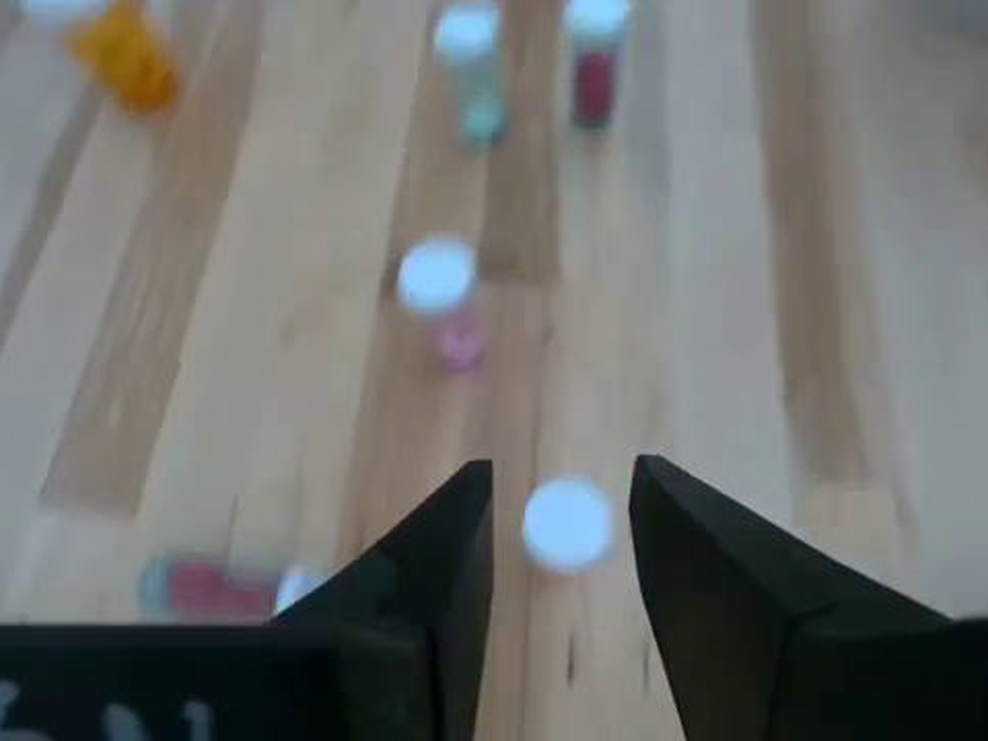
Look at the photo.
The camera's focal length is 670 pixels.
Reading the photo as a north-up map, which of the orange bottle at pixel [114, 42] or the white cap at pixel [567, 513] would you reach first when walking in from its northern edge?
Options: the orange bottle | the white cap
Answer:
the orange bottle
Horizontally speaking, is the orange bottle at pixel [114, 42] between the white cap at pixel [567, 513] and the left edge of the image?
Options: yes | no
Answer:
yes
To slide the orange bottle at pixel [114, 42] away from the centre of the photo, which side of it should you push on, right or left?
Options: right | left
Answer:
right
